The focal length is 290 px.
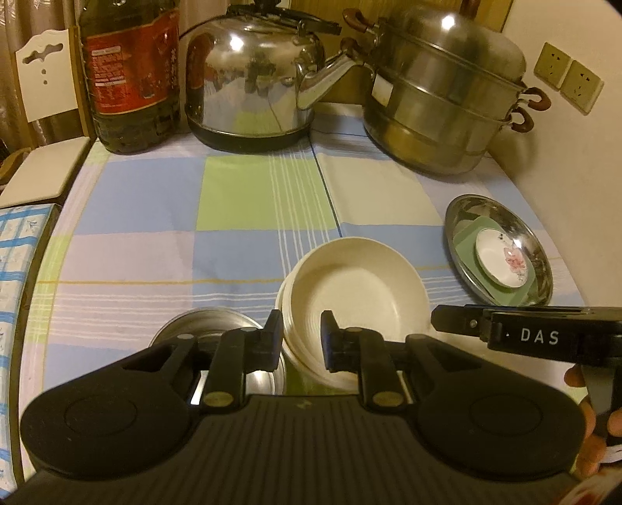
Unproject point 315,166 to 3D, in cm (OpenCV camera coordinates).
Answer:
(1.6, -12.4, 43.6)

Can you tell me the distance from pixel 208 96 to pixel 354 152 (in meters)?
0.26

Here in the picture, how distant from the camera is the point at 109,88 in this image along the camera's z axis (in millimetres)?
290

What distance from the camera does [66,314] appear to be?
230mm

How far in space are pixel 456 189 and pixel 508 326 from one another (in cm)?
40.6

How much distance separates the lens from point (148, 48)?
10.98 inches

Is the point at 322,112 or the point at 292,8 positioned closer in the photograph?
the point at 292,8

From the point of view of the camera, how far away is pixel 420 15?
0.966ft

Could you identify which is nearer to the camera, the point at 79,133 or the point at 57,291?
the point at 57,291

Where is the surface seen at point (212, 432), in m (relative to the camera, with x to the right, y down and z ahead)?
(-0.019, 0.038, 0.048)

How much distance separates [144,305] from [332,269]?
19.3 cm

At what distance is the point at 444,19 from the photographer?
0.930ft

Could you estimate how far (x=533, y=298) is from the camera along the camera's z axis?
31.2cm

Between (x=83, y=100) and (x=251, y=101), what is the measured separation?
1046 millimetres

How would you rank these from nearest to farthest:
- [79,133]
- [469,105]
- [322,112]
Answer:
[469,105]
[322,112]
[79,133]

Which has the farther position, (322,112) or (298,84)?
(322,112)

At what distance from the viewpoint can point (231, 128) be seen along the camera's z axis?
39.8 centimetres

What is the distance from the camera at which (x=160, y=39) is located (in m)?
0.28

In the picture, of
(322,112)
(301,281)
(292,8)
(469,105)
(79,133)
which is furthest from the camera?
(79,133)

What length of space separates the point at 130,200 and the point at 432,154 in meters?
0.46

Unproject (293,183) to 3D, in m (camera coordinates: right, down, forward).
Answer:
(-0.017, -0.089, 0.405)

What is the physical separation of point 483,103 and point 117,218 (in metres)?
0.54

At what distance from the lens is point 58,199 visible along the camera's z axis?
71.4cm
